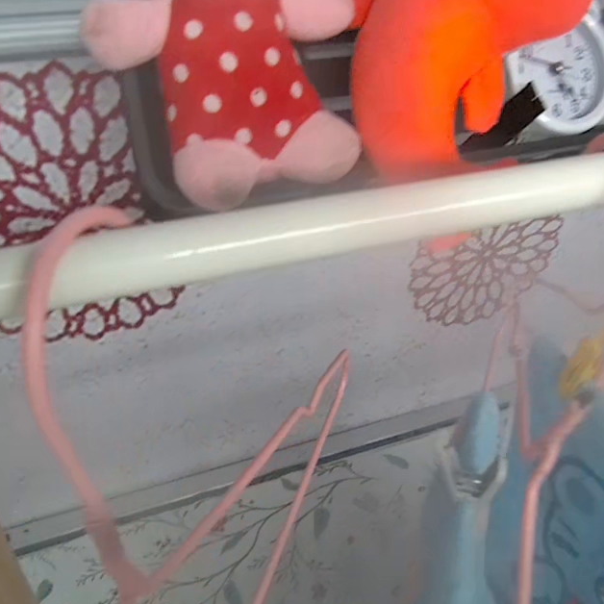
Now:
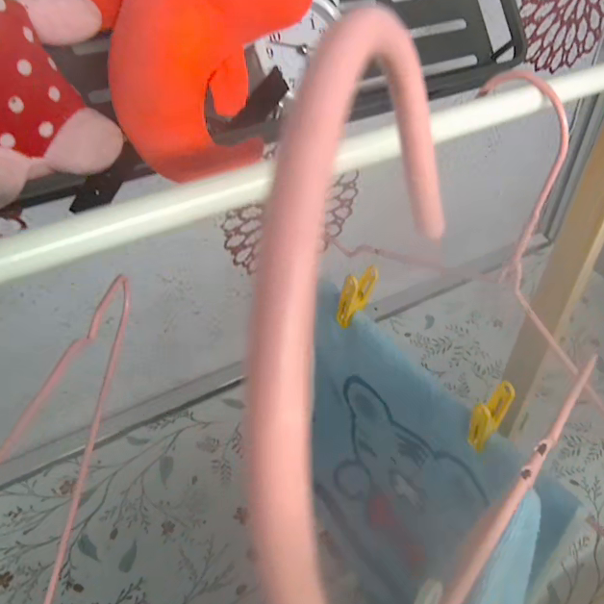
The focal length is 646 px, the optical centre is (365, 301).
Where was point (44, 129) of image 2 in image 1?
[281, 128]
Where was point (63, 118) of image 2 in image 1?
[302, 118]
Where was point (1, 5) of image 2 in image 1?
out of view
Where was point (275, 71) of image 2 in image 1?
[528, 89]
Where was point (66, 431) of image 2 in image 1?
[224, 461]
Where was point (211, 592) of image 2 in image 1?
out of view
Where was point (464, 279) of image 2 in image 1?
out of view
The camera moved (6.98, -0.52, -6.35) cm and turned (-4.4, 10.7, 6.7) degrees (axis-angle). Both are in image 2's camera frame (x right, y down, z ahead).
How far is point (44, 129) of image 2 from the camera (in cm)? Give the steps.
Match in image 1: (281, 128)
Lens distortion: small, but non-square pixels can throw off triangulation
Estimated depth ≈ 36.2 cm
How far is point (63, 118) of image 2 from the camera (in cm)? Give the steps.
Match in image 1: (302, 118)
Lens distortion: small, but non-square pixels can throw off triangulation
Estimated depth ≈ 36.9 cm
